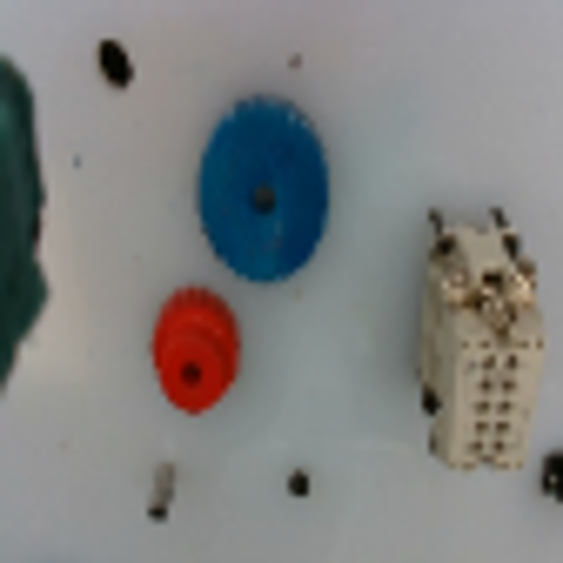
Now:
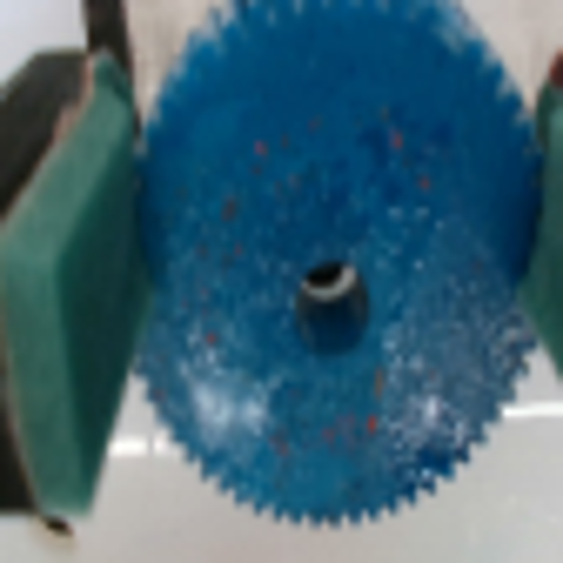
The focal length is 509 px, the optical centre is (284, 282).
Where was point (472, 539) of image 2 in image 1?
out of view
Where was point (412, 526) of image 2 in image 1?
out of view
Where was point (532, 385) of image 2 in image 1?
out of view
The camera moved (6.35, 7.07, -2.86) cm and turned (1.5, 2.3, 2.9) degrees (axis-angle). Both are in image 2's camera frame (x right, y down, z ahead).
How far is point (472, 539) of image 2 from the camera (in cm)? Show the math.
Match in image 1: out of view, so can't triangulate
Depth by eye ≈ 36.9 cm
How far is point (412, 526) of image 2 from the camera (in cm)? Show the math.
Match in image 1: out of view, so can't triangulate
Depth by eye ≈ 36.3 cm
